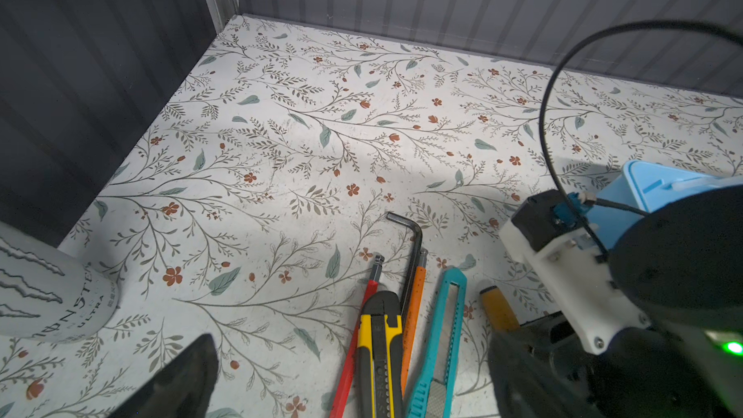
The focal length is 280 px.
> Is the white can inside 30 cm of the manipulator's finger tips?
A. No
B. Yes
B
